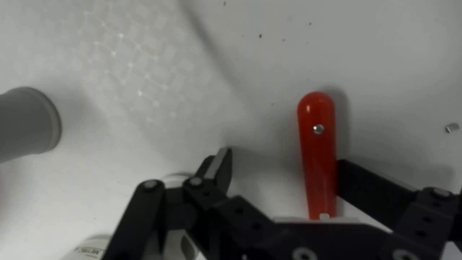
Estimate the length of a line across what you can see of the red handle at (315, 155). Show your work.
True size ≈ 1.7 cm
Edge pixels: (301, 156), (335, 155)
Apparent size = sqrt((335 - 301)^2 + (156 - 155)^2) = 34 px
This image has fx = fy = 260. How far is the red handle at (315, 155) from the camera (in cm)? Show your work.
Depth = focal length * true size / apparent size = 260 * 1.7 / 34 = 13.0 cm
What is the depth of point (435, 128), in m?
0.137
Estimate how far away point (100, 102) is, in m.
0.164
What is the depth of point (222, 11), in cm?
13.6
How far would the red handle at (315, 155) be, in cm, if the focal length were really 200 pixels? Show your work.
Depth = focal length * true size / apparent size = 200 * 1.7 / 34 = 10.0 cm
